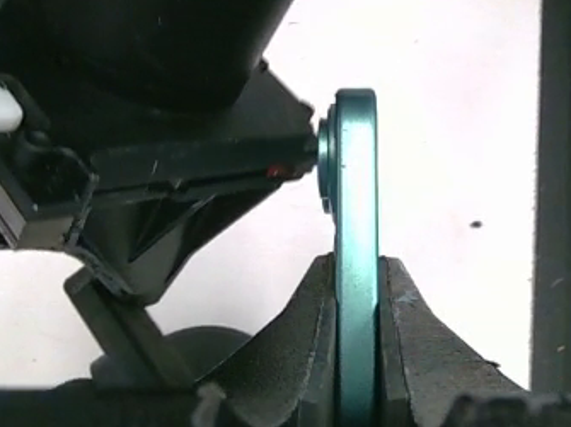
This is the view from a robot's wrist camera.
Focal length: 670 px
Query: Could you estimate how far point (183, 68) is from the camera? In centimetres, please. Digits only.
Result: 13.5
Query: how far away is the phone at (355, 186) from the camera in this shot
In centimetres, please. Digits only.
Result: 12.2
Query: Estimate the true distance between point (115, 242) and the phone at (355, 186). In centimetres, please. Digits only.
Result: 9.0
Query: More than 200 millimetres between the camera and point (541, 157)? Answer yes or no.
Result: Yes.
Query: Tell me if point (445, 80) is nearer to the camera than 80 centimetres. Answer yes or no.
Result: Yes.
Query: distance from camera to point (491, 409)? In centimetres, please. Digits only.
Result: 3.3
